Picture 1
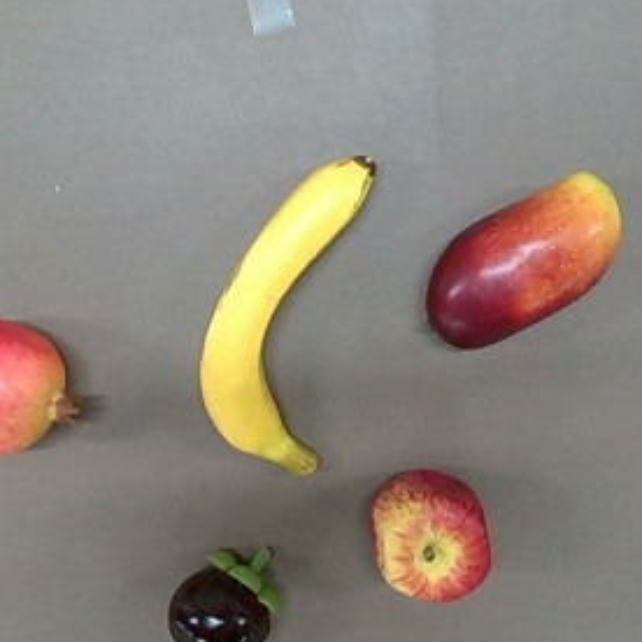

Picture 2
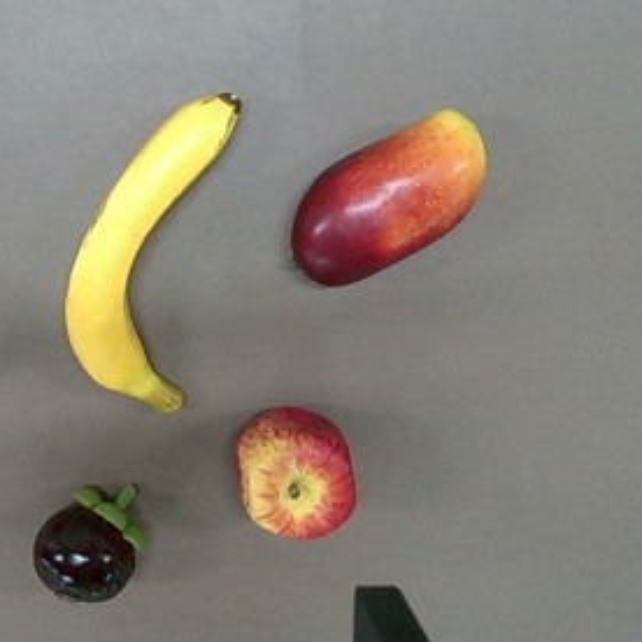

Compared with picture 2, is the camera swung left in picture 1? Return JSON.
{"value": "yes"}
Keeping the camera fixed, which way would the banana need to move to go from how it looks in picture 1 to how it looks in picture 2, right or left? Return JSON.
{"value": "left"}
